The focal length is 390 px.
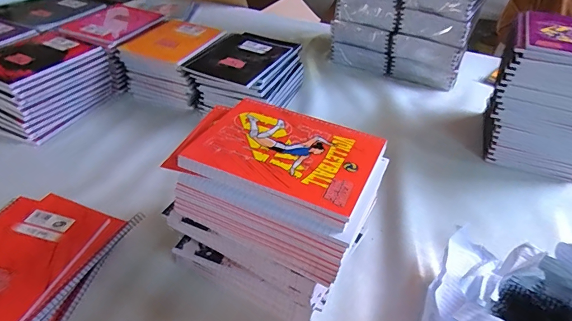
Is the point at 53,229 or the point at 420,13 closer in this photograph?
the point at 53,229

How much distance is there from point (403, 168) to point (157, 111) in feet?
1.72

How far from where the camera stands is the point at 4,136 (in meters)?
0.77

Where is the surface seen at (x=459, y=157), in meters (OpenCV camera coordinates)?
(0.346, -0.005, 0.769)

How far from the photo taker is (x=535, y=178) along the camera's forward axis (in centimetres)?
73.6

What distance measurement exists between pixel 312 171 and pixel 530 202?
1.613 feet

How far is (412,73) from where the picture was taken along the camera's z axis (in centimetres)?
100.5

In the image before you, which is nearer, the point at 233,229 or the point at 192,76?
the point at 233,229

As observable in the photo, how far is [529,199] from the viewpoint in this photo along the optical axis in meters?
0.69

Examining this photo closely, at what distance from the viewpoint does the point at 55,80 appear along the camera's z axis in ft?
2.50

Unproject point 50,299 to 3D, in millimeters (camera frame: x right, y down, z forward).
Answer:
(-277, 164, 454)

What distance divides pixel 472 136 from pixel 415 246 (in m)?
0.37

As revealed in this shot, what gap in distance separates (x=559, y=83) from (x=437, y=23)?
366 millimetres

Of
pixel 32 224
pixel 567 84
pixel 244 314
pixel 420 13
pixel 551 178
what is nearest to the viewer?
pixel 244 314

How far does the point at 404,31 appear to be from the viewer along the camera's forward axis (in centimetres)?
97.6

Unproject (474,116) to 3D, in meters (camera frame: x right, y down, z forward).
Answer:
(0.439, -0.102, 0.897)

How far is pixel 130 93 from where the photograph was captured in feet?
2.95

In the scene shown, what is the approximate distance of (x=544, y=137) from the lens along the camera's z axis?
2.294 feet

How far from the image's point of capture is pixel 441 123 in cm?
86.2

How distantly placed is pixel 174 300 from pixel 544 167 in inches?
27.00

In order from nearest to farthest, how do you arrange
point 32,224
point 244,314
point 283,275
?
point 283,275 < point 244,314 < point 32,224

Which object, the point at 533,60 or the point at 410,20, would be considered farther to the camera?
the point at 410,20

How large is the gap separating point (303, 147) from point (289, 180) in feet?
0.20
